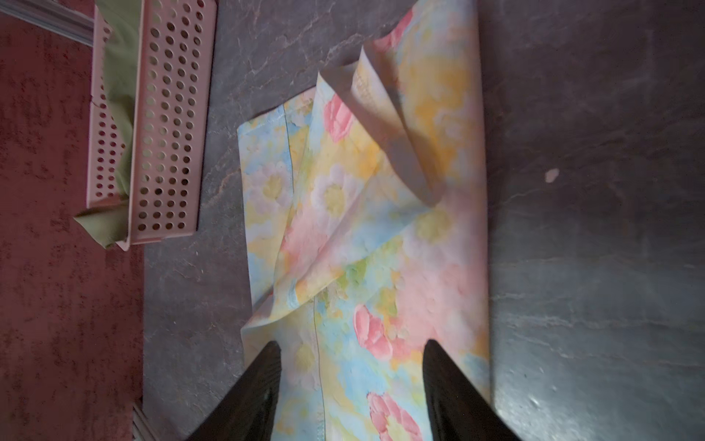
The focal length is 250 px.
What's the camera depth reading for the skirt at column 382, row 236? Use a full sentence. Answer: The skirt at column 382, row 236 sits 15.6 centimetres from the camera.
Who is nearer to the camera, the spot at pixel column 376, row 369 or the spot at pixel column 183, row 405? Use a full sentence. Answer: For the spot at pixel column 376, row 369 versus the spot at pixel column 183, row 405, closer to the camera is the spot at pixel column 376, row 369.
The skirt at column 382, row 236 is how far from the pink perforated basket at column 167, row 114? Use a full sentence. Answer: Measured in 3D, the distance from the pink perforated basket at column 167, row 114 to the skirt at column 382, row 236 is 32.8 centimetres.
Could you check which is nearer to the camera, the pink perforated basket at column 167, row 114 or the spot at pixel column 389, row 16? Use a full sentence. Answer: Of the pink perforated basket at column 167, row 114 and the spot at pixel column 389, row 16, the one in front from the camera's view is the spot at pixel column 389, row 16.
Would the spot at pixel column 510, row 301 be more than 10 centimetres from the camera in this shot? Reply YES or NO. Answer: YES
